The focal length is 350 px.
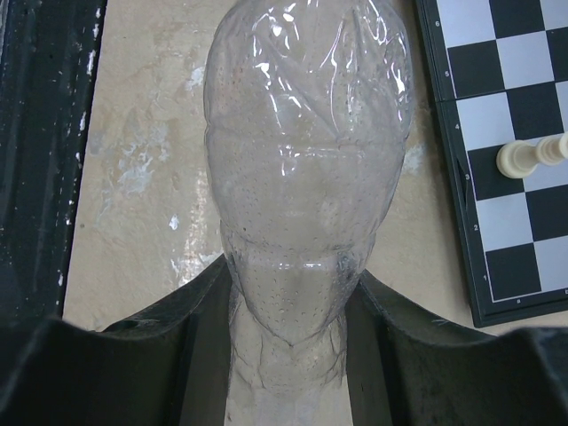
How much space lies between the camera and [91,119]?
0.825 ft

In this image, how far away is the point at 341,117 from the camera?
0.077 metres

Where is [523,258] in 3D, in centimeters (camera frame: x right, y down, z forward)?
(16.1, 2.8, 23.9)

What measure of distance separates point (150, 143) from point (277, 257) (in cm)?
20.4

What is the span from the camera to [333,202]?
8.1 cm

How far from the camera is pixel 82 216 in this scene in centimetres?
25.1

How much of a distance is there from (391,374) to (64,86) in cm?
28.5

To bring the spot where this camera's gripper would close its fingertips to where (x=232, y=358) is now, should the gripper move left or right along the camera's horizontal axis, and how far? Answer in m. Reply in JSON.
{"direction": "left", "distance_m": 0.018}

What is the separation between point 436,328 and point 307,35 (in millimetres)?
67

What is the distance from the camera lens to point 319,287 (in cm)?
8.8

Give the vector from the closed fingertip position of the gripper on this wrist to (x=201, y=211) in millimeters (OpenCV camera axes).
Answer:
(-63, -23, 105)

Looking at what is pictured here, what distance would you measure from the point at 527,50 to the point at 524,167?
87 mm

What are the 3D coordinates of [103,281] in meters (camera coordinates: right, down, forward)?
(-0.136, 0.046, 0.252)

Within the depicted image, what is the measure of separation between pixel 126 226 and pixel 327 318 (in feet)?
0.677

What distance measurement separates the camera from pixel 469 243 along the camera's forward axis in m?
0.239

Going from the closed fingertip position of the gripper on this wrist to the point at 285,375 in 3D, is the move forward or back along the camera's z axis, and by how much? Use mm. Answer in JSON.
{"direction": "back", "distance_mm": 48}

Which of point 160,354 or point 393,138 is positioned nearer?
point 160,354

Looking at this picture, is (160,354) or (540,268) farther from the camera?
(540,268)

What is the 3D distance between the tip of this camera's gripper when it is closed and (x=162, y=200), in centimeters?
14.2

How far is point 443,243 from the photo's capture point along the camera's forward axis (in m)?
0.259

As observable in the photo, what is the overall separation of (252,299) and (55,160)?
0.230m

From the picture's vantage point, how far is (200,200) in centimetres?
25.4

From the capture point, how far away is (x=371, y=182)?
83 millimetres

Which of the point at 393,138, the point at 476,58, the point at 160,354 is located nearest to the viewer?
the point at 160,354

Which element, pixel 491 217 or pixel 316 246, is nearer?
pixel 316 246

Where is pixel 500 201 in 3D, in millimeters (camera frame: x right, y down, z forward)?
(144, -11, 239)

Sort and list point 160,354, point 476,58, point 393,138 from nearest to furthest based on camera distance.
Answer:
point 160,354
point 393,138
point 476,58
